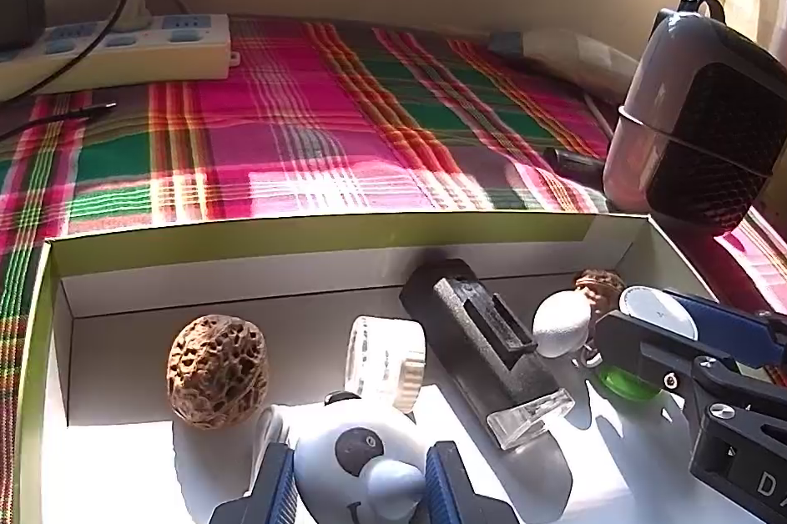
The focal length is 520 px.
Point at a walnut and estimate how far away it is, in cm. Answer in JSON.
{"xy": [217, 371], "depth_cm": 12.4}
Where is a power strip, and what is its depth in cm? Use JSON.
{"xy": [180, 47], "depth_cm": 26.9}
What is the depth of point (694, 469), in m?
0.10
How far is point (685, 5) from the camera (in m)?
0.22
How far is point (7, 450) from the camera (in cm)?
12.3
